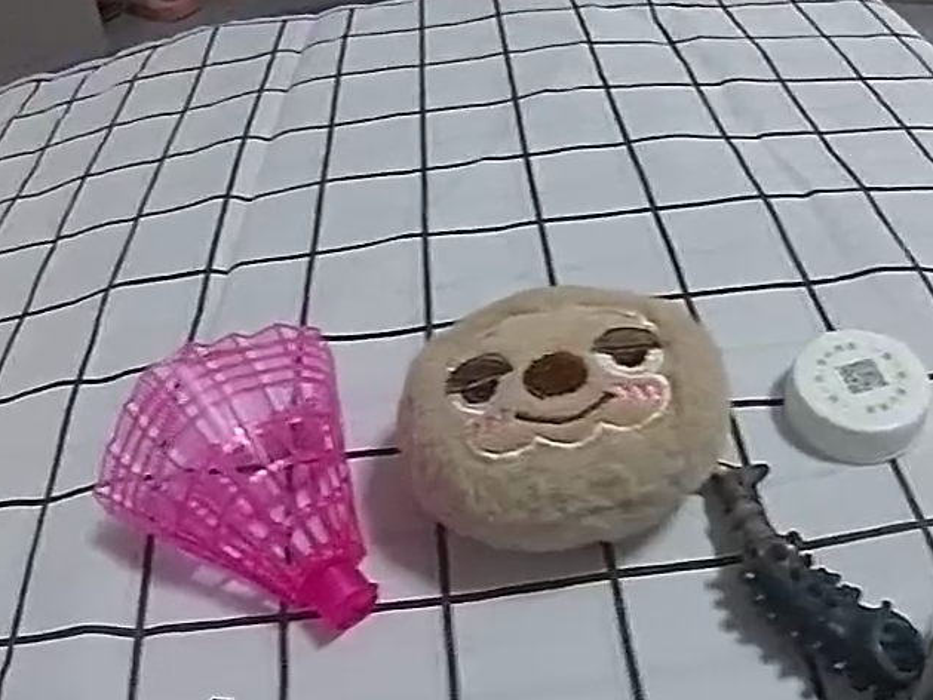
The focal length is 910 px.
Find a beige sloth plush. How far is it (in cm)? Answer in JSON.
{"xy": [558, 418], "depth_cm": 18.7}
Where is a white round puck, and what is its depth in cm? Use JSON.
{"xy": [855, 392], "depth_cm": 22.7}
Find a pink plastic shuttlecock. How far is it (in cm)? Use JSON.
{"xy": [227, 451], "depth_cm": 19.3}
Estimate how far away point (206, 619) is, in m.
0.203
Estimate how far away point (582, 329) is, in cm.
20.1
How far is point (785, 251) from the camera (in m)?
0.283
